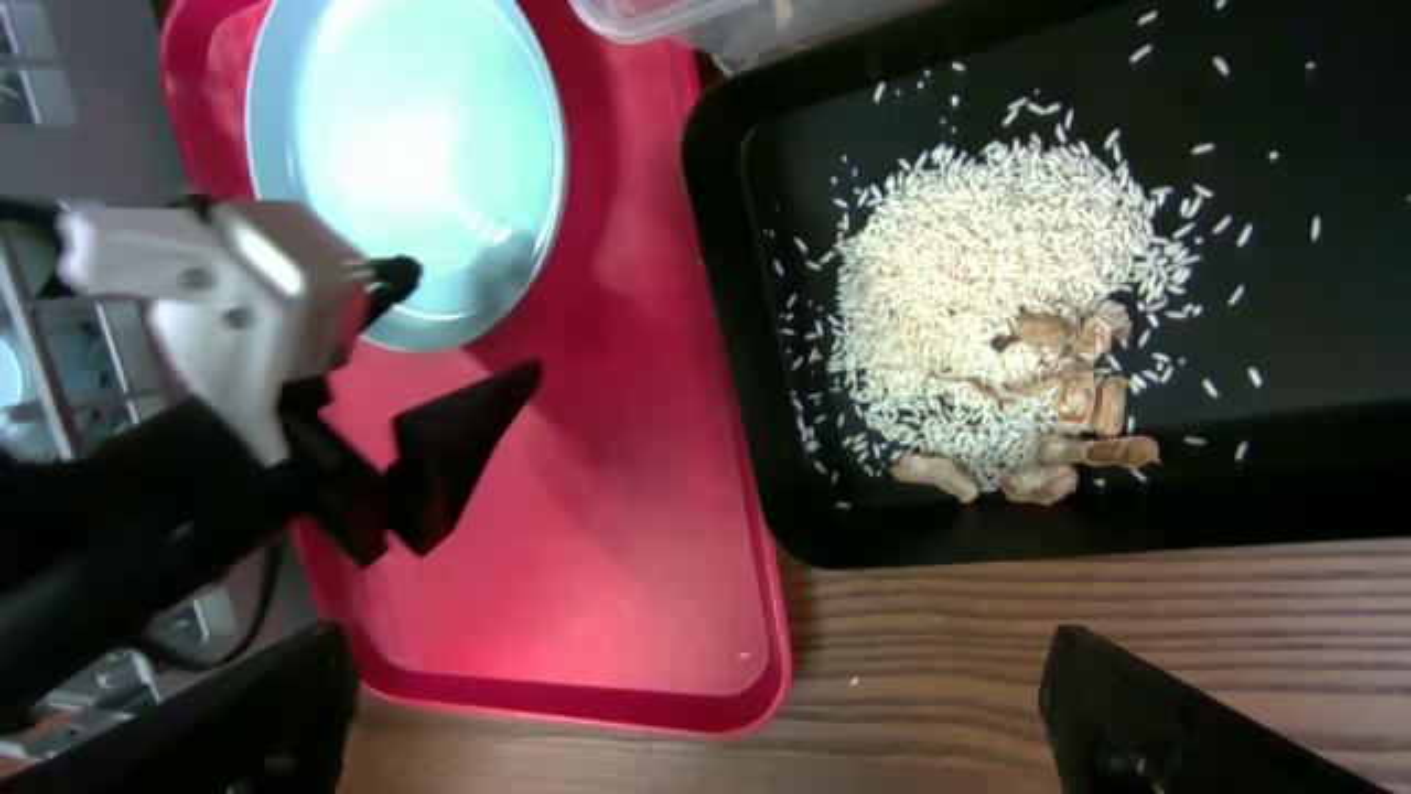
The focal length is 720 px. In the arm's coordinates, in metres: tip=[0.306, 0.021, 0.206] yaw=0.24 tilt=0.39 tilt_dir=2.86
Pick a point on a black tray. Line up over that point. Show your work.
Black tray: pixel (1315, 327)
Where the gripper would land: (877, 365)
Error right in the image ≈ 0.141 m
Error up in the image ≈ 0.024 m
Image right, in the arm's axes = (cos(yaw), sin(yaw)) = (cos(0.24), sin(0.24)) = (0.971, 0.238)
Image up, in the arm's axes = (-sin(yaw), cos(yaw)) = (-0.238, 0.971)
Move = error right × image right + error up × image up = 0.141 × (0.971, 0.238) + 0.024 × (-0.238, 0.971) = (0.131, 0.057) m
Target = tip + move = (0.306, 0.021) + (0.131, 0.057) = (0.437, 0.078) m
Length of the move = √(0.131² + 0.057²) = 0.143 m
Lined up already (within 0.02 m)? 0.143 ≥ 0.02, so no
